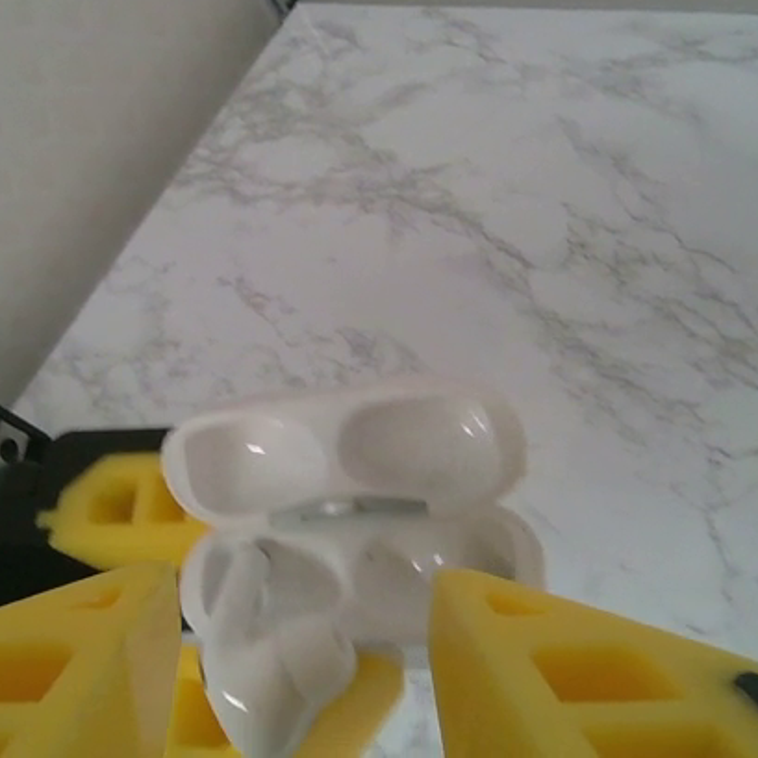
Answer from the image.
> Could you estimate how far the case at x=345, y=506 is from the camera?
Close to 12.2 cm.
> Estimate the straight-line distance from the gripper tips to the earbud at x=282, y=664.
My estimate: 3.0 cm.
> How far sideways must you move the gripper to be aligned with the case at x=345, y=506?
That's 0.7 cm right.
